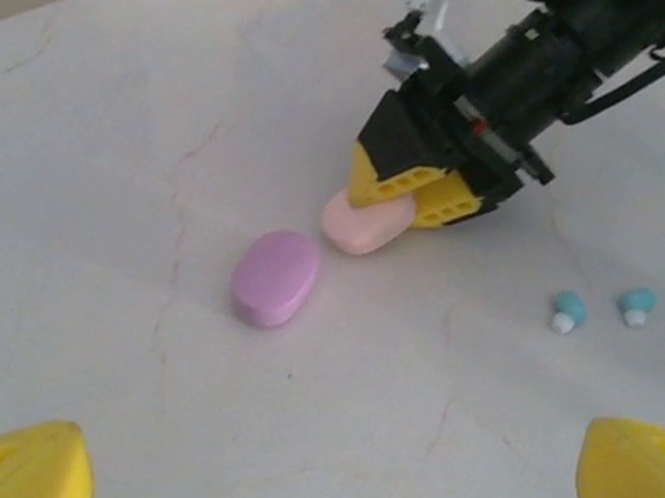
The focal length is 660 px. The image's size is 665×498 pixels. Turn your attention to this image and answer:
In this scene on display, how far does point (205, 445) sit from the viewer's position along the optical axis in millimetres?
336

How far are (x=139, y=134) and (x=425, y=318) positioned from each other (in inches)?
9.56

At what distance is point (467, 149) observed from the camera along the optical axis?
35.5 centimetres

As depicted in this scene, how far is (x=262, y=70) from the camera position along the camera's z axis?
52.7 centimetres

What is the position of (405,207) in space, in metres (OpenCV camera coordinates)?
(0.045, -0.026, 0.403)

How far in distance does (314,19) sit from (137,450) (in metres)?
0.404

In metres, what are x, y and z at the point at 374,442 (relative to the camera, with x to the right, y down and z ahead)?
(0.021, 0.100, 0.346)

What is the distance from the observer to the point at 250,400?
1.158 ft

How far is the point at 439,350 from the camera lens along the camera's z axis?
383 millimetres

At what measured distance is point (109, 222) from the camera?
416 mm

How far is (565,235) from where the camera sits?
0.447 meters

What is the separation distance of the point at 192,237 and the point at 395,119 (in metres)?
0.148

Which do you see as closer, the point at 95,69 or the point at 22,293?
the point at 22,293

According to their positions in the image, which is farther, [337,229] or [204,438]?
[337,229]

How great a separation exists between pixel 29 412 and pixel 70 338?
0.145ft

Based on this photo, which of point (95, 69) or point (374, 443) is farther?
point (95, 69)

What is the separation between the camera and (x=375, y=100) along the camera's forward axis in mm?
516
